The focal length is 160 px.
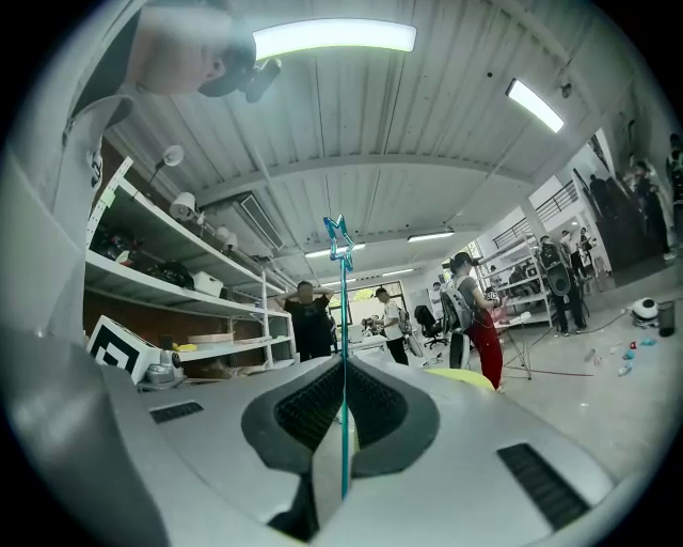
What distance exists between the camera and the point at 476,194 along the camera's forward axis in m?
2.489

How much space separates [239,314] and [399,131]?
307.9 cm

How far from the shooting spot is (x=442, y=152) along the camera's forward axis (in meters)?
1.673

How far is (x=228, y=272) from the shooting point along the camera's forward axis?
65.23 inches

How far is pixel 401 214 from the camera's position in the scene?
2988 millimetres

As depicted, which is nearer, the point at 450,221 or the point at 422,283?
the point at 450,221

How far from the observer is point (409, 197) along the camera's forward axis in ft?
8.321

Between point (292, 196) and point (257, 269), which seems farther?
point (257, 269)

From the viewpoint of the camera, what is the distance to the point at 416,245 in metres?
4.323

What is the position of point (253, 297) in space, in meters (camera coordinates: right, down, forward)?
(-1.756, 0.439, 2.834)

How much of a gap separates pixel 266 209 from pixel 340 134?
1515 millimetres

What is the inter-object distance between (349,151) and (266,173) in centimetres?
97.3

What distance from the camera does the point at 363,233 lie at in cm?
346.9

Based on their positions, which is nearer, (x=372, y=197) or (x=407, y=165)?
(x=407, y=165)

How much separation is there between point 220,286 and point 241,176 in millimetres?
1323

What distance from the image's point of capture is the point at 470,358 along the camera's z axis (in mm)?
2221

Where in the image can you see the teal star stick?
[342,311]

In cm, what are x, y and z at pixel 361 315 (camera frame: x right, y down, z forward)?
(57.4, 145.6, 559.3)
